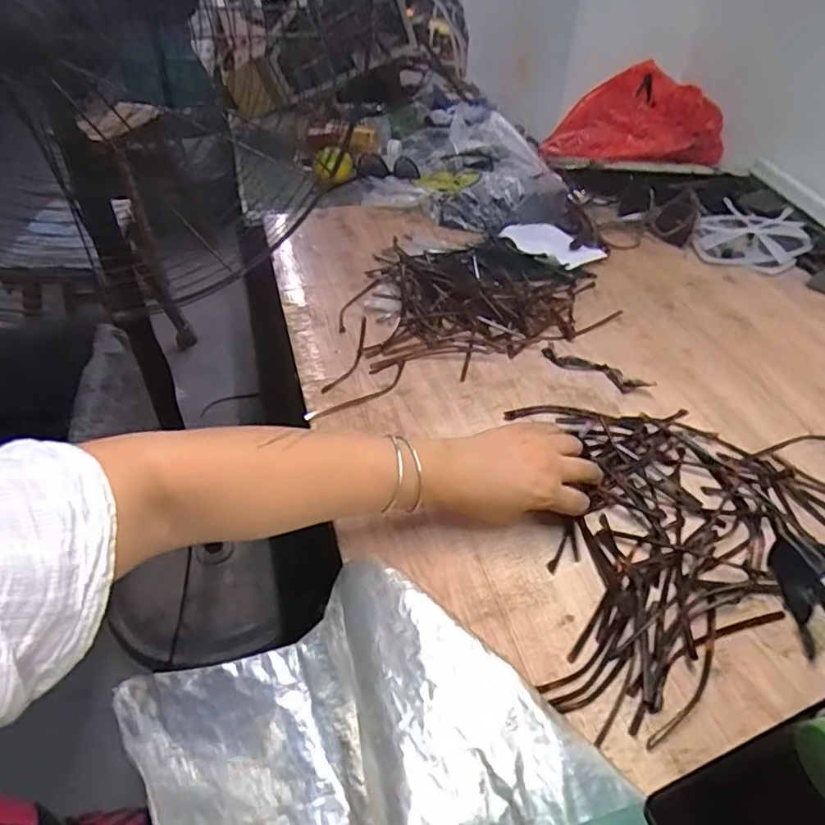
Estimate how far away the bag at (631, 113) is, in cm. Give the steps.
Endpoints: (540, 143), (723, 151)
Real size ≈ 31.1 cm
Apparent size = √((723 − 540)² + (151 − 143)²) = 183 px
Focal length ≈ 600 px
Depth = focal length × real size ÷ apparent size = 600 × 31.1 ÷ 183 = 102.0 cm
